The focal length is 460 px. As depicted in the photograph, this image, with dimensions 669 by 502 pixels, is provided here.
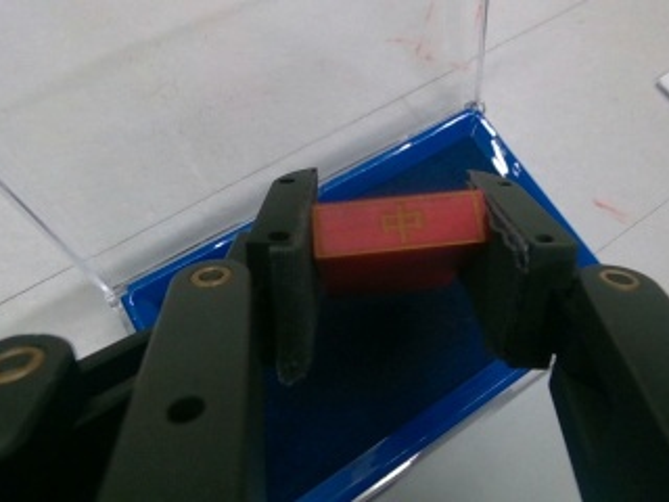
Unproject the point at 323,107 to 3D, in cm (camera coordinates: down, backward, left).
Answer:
(-5.5, -17.5, 0.4)

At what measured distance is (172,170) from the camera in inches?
6.47

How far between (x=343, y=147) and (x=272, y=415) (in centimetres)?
9.7

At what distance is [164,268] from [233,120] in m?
0.067

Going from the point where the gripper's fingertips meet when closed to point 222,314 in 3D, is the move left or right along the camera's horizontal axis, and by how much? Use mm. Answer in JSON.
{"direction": "left", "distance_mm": 27}

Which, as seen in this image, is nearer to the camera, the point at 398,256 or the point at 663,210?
the point at 398,256

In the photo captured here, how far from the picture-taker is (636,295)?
0.069m

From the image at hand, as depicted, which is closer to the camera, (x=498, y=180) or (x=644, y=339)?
(x=644, y=339)

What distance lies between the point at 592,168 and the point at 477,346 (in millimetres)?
91

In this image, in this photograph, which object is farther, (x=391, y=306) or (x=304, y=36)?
(x=304, y=36)

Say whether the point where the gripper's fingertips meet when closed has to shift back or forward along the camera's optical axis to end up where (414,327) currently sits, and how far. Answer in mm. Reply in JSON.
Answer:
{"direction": "forward", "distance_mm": 27}

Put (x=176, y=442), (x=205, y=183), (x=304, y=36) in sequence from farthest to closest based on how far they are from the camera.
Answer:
(x=304, y=36) > (x=205, y=183) > (x=176, y=442)

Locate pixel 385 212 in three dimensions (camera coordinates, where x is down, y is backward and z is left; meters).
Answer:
(-0.008, -0.091, -0.010)

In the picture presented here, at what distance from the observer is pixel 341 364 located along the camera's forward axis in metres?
0.130

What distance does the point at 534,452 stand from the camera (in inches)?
5.36

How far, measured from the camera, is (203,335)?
6.4 centimetres

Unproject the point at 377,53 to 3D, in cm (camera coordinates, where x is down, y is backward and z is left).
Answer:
(-8.1, -18.4, -1.8)

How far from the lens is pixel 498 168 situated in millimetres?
152

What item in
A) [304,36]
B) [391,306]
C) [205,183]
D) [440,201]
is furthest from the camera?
[304,36]

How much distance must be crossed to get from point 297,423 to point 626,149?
0.527 ft

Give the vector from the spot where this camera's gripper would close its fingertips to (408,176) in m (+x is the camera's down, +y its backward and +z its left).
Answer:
(-0.020, -0.043, -0.014)

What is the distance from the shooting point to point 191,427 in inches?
1.99

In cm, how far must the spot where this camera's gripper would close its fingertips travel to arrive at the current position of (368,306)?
3.5

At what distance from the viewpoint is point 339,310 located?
13.5 centimetres

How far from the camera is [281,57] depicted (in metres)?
0.182

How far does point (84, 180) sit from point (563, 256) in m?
0.155
